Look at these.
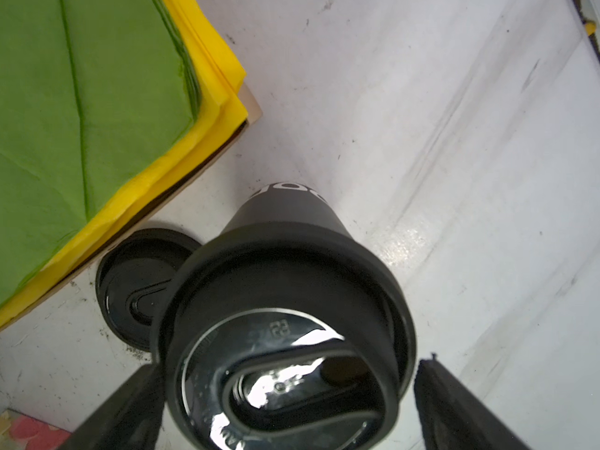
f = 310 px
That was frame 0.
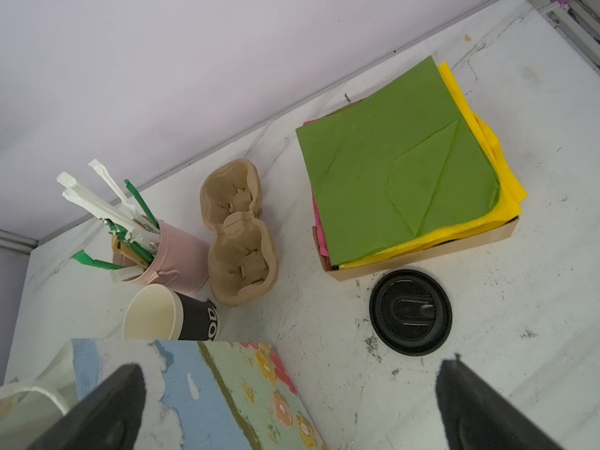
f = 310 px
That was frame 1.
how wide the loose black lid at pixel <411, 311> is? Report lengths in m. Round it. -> 0.09
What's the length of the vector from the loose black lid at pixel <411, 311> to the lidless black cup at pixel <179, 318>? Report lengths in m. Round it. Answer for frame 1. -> 0.27
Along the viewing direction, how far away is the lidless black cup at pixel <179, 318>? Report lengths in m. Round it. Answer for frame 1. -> 0.38
